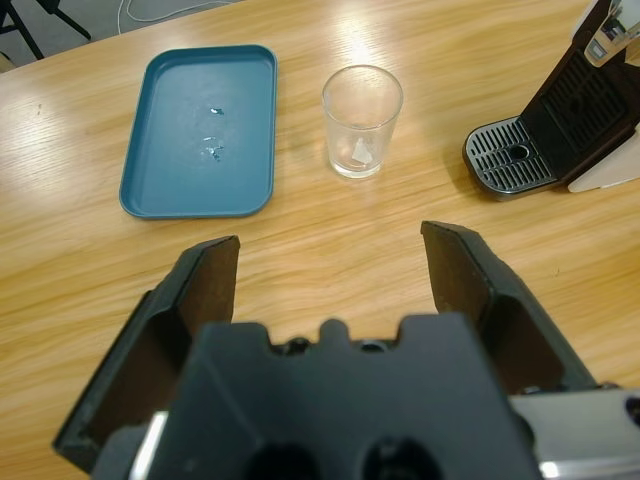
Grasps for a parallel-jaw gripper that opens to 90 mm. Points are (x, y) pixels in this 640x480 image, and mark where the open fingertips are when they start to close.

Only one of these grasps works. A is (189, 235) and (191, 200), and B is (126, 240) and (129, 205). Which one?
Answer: A

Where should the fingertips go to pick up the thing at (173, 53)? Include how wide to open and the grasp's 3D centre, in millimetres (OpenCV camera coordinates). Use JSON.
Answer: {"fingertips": [[128, 131], [150, 130]], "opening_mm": 28, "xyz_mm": [-226, -155, 359]}

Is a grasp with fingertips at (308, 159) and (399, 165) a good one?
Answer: No

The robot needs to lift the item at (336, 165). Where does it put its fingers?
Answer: [[315, 109], [406, 115]]

